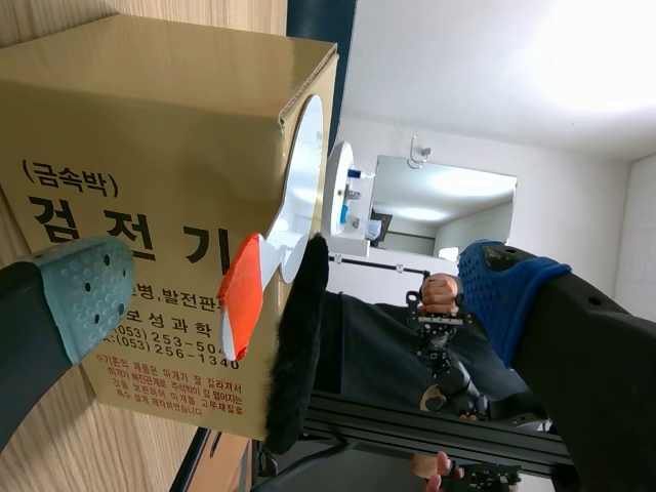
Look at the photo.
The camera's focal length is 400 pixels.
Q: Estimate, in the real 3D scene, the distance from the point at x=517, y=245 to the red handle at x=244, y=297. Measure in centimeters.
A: 285.3cm
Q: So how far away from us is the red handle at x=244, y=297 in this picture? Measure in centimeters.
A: 9.8cm
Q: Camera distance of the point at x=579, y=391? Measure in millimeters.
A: 71mm
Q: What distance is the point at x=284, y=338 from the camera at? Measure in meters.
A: 0.165m
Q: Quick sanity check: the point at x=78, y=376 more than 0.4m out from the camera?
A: no
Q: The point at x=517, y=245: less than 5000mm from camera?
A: yes
